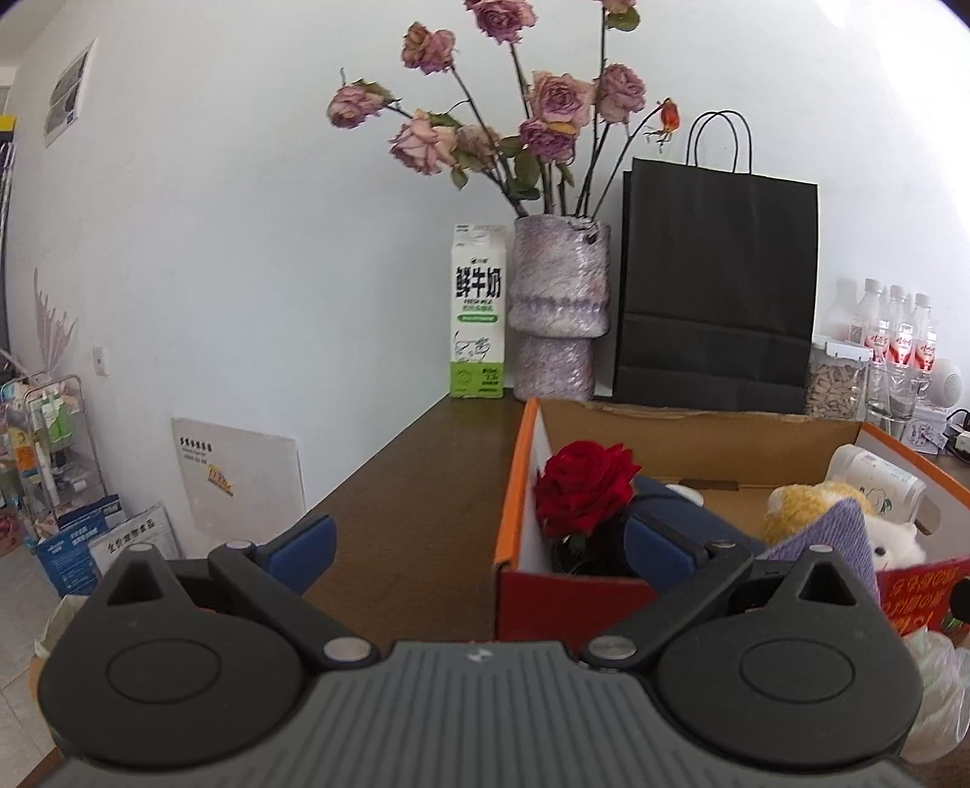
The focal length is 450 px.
Moving the purple cloth at (840,529) which way, left or right, would make it more off-centre in the picture?
right
If you had to point to where the purple cloth at (840,529) isn't, would you point right or left of centre?
left
Rotate this image 180 degrees: would the vase at (561,256) then appear lower than the red rose at (584,485)?
yes
If the rule is 'grab the red rose at (584,485) unless it is closer to the camera than the vase at (561,256)', should the red rose at (584,485) be grabbed?
no
